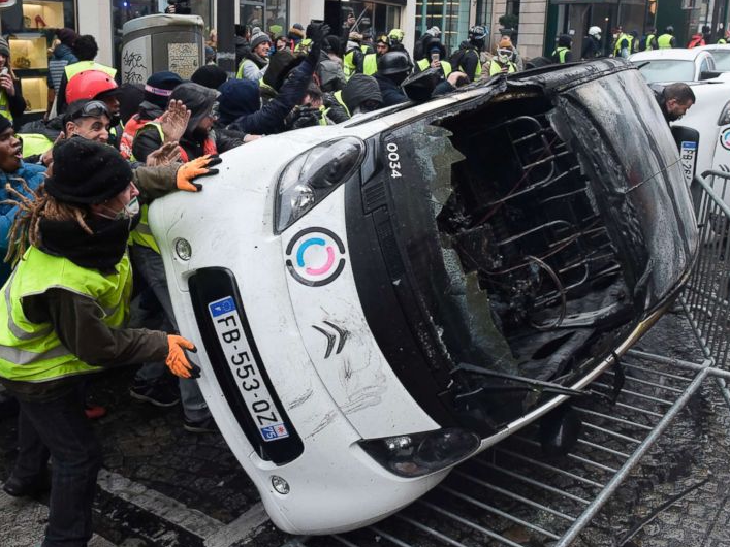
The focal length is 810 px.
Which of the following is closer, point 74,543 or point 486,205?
point 74,543

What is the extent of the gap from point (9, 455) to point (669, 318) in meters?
4.61

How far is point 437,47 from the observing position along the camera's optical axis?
12.5 metres

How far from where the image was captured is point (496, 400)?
3078 millimetres

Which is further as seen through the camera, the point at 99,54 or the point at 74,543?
the point at 99,54

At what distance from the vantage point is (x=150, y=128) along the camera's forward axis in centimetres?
432

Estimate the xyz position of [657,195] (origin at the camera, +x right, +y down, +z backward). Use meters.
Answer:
(1.56, -0.42, -4.28)

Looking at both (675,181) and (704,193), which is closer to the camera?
(675,181)

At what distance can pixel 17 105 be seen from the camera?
6.40 m

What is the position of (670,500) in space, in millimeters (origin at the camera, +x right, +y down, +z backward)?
(1413, 1047, -3725)

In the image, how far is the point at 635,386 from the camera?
487 centimetres

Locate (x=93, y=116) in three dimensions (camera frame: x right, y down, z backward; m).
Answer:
(-1.45, -0.84, -4.32)

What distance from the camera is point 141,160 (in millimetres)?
4289

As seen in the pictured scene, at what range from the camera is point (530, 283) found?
4.31m

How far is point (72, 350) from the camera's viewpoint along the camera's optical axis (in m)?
2.81

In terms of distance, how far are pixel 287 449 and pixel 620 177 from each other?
2.20 meters

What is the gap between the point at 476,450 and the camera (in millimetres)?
3027

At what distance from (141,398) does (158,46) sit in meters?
4.18

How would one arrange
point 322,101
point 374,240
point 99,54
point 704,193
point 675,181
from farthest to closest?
1. point 99,54
2. point 322,101
3. point 704,193
4. point 675,181
5. point 374,240

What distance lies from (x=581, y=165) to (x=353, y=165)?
1.46 meters

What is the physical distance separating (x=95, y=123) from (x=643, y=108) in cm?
305

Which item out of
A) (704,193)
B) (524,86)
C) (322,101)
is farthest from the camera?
(322,101)

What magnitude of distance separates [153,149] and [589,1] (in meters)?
31.4
